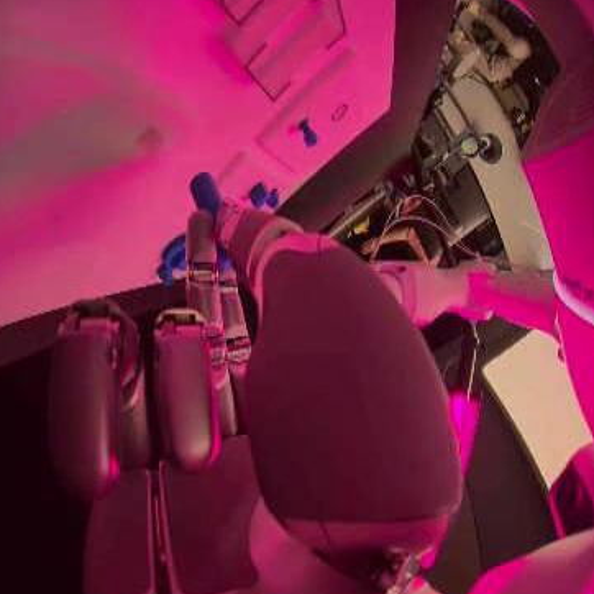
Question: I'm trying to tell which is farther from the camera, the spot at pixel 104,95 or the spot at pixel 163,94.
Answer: spot at pixel 163,94

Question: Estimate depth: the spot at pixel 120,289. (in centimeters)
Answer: 22.4

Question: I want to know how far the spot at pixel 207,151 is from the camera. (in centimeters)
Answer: 15.7

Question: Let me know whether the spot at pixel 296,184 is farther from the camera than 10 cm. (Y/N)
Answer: Y

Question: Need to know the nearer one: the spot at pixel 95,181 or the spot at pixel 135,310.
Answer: spot at pixel 95,181

